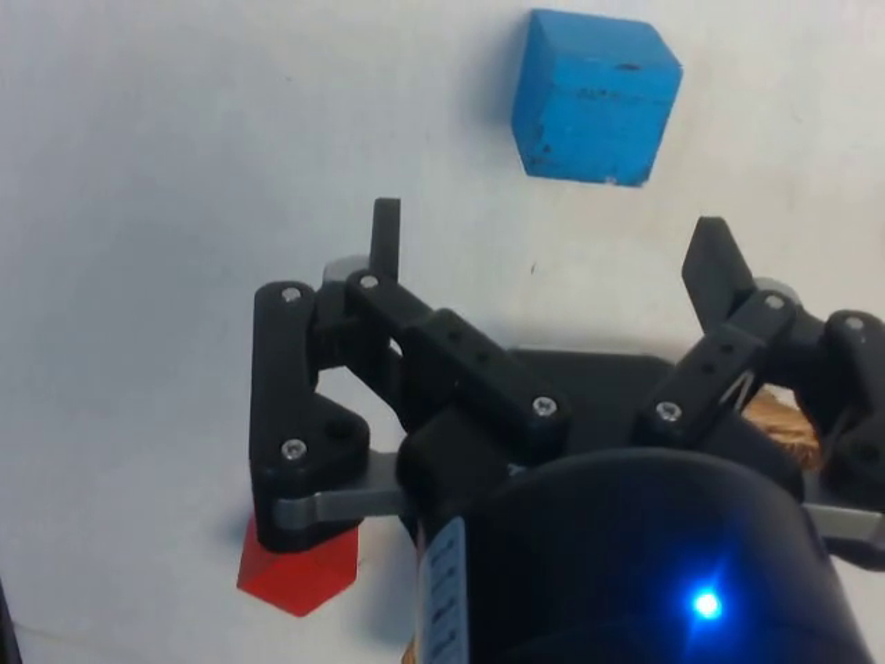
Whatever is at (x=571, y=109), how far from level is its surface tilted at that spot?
1 deg
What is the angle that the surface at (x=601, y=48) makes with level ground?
87 deg
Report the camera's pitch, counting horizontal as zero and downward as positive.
53 deg
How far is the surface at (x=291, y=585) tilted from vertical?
87 deg
